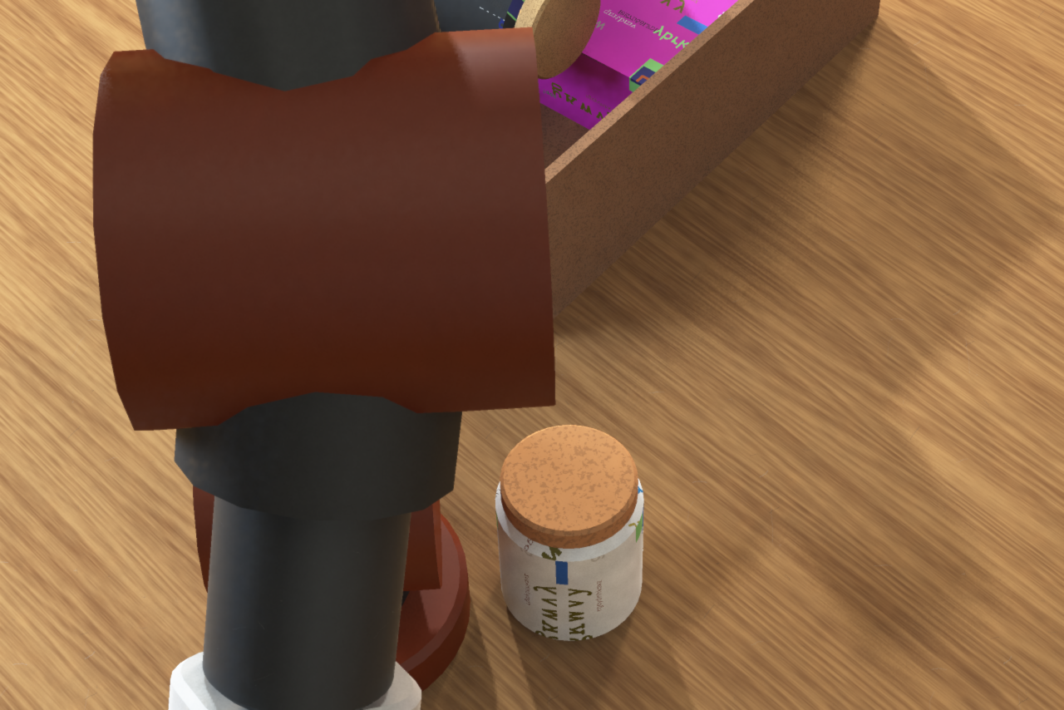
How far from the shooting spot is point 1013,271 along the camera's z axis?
1.273 meters

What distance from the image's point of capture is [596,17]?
130.0 centimetres

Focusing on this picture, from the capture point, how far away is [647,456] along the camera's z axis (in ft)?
3.900

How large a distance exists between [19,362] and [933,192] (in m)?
0.587

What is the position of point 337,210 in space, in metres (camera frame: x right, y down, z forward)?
(-0.049, -0.037, 0.518)

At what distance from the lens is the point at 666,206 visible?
130.9 cm

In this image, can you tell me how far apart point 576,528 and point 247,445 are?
496 mm

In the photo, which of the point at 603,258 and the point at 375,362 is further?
the point at 603,258

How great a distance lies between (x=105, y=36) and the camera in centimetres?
144.2

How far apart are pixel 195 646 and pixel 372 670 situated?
1.774ft

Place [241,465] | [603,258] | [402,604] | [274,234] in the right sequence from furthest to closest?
1. [603,258]
2. [402,604]
3. [241,465]
4. [274,234]

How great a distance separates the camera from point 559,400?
1.217 metres

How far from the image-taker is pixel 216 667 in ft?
1.951

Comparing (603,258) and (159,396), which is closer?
(159,396)

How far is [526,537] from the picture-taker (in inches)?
41.34

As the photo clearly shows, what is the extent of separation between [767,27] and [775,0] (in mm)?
19

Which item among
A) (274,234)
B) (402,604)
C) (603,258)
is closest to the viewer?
(274,234)

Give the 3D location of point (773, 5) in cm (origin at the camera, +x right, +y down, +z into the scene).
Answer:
(15.2, -22.0, 128.9)

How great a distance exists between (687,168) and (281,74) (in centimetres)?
79.1

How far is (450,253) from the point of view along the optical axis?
20.49 inches

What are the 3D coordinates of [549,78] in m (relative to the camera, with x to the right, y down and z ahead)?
(0.012, -0.183, 1.355)

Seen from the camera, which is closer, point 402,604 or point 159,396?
point 159,396

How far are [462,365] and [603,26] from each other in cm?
82.3
